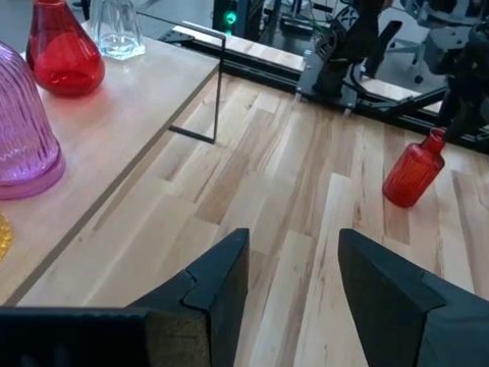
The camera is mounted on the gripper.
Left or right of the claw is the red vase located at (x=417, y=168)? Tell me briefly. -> The answer is right.
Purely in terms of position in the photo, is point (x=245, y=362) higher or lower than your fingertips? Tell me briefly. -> In the photo, point (x=245, y=362) appears lower than the fingertips.
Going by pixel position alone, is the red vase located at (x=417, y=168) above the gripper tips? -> Yes.
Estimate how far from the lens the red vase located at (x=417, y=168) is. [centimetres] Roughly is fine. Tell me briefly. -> It's about 48 centimetres away.
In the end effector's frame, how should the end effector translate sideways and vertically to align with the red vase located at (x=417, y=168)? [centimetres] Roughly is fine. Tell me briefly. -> Move 21 centimetres right and 8 centimetres down.
